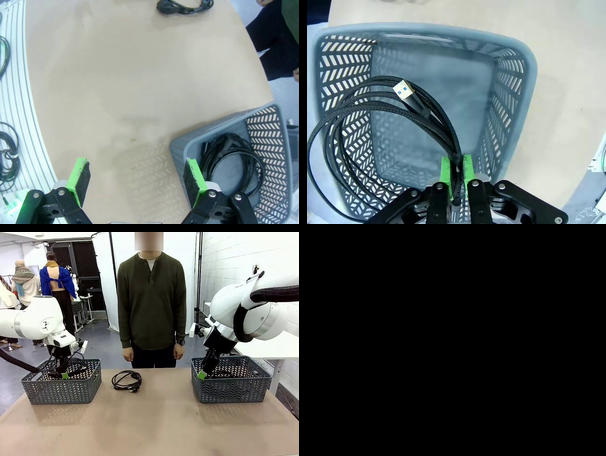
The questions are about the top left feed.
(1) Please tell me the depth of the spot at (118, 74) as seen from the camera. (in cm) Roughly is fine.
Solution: 35
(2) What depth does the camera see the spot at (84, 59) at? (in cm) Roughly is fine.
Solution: 34
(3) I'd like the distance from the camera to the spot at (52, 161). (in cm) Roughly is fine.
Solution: 32
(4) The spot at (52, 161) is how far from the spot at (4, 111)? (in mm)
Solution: 340
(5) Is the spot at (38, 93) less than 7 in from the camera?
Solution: No.
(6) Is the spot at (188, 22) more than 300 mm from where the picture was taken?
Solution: Yes.
